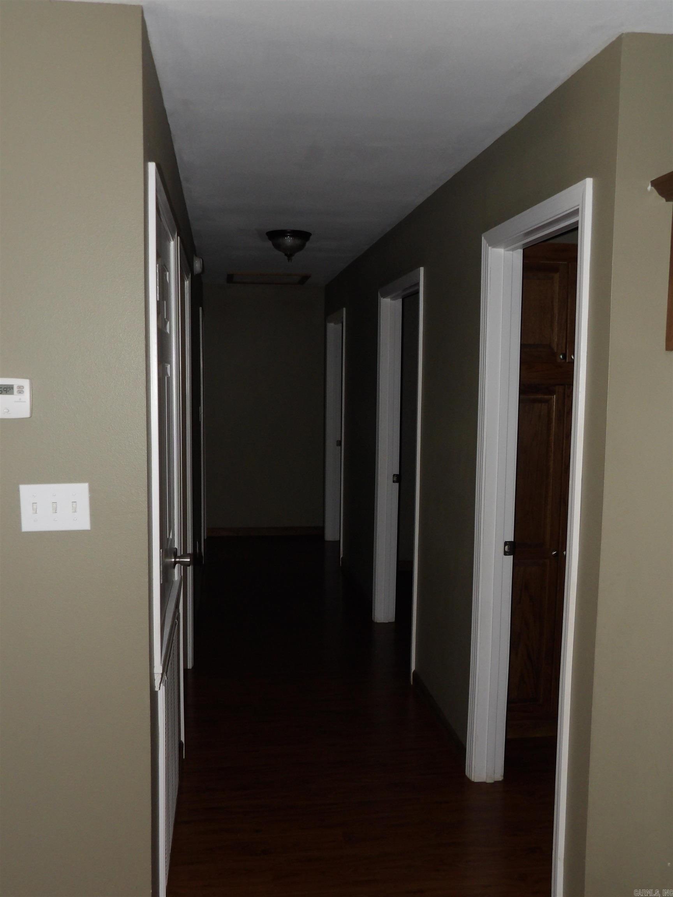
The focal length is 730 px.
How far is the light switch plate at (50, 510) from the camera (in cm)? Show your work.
Endpoints: (20, 507), (89, 507)
Actual span ≈ 16.7 cm
Apparent span = 89 − 20 = 69 px
Distance from the camera = focal length × actual span / apparent span = 730 × 16.7 / 69 = 176.7 cm
